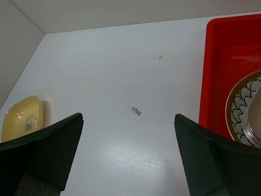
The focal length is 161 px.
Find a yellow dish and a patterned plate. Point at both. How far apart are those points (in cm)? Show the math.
Yellow dish: at (21, 117), depth ≈ 51.0 cm
Patterned plate: at (240, 108), depth ≈ 29.8 cm
Difference across the image ≈ 56.6 cm
Depth difference = 51.0 − 29.8 = 21.2 cm
Distance = √(difference across the image² + depth difference²) = √(56.6² + 21.2²) = 60.4 cm
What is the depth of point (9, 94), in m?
0.621
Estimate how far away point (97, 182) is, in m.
0.356
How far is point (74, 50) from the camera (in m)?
0.602
